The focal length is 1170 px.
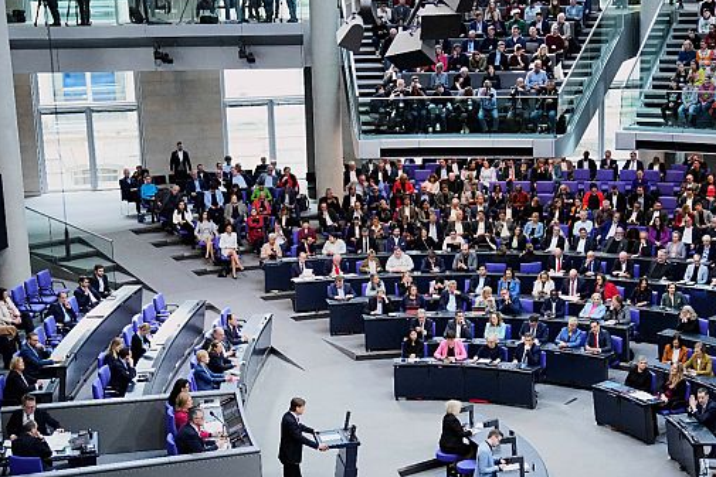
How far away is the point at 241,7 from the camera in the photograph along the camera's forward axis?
29.9 metres

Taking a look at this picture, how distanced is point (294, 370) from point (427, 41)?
24.3ft

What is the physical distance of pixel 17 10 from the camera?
94.0ft

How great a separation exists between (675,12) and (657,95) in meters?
4.52

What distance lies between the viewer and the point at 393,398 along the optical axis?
1871cm

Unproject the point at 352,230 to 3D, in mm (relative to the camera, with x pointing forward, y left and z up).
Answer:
(24961, 116, 179)

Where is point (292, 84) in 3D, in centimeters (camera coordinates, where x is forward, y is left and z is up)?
(3755, 206, 490)

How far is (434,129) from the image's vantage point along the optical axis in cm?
2655

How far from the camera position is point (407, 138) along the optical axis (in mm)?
26609

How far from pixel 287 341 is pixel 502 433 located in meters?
7.17

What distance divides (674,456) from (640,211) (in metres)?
9.16

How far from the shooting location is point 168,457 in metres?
13.1

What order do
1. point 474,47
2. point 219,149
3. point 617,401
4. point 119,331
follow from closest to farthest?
point 617,401 → point 119,331 → point 474,47 → point 219,149

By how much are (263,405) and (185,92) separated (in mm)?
19769

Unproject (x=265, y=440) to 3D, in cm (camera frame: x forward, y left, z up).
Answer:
(1692, 133, -293)

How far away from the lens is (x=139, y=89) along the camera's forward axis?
36.2 m

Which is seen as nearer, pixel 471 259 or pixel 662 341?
pixel 662 341

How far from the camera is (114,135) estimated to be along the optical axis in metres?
36.6

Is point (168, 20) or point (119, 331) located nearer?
point (119, 331)

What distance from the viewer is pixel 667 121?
2611 cm

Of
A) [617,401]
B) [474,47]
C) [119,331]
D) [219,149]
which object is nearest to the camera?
[617,401]

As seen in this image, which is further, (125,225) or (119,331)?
(125,225)

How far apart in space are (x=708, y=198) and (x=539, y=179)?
463cm
